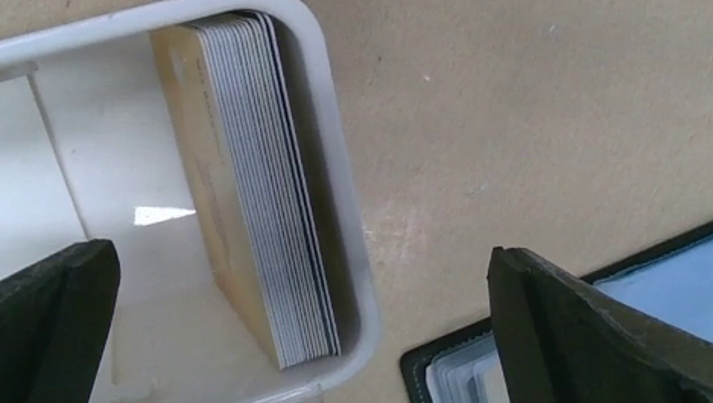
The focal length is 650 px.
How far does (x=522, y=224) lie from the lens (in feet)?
0.785

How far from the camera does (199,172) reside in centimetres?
17.0

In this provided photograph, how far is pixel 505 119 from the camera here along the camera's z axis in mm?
221

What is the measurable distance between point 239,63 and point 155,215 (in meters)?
0.080

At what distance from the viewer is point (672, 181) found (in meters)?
0.253

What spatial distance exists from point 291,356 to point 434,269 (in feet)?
0.284

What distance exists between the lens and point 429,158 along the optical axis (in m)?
0.218

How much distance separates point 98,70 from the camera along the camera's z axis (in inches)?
6.87

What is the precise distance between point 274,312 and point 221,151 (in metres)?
0.040

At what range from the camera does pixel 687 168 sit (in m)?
0.253

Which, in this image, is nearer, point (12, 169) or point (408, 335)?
point (12, 169)

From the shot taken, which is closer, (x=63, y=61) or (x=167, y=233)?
(x=63, y=61)

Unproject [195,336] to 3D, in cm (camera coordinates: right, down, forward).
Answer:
(-4.5, 3.7, 18.4)

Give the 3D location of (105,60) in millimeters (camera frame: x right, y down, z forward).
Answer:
(-69, -39, 174)

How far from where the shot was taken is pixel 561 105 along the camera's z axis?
226 millimetres

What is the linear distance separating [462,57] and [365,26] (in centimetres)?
3.5

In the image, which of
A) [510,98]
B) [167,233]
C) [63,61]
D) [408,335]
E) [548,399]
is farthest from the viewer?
[408,335]

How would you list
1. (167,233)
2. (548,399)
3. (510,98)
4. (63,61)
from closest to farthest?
(548,399)
(63,61)
(167,233)
(510,98)

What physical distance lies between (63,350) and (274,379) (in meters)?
0.057

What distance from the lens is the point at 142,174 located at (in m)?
0.189

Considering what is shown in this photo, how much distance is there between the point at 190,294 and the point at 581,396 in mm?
138

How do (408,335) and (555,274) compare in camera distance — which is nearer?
(555,274)

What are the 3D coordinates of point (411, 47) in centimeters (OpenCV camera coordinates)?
(1.7, -4.8, 20.2)
